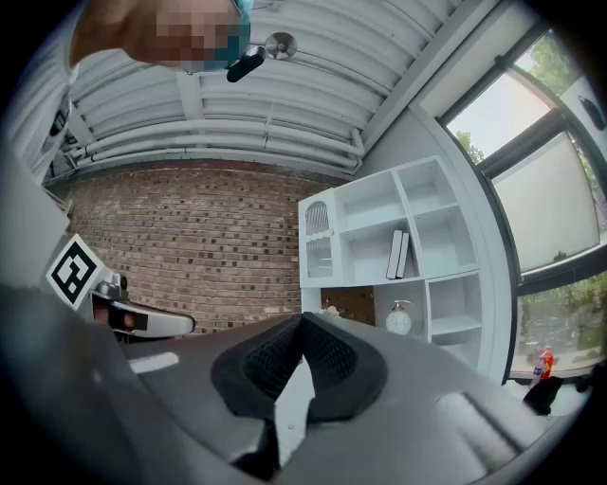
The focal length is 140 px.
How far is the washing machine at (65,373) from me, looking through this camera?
No washing machine in view.
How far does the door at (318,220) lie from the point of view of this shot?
Around 96.0cm.
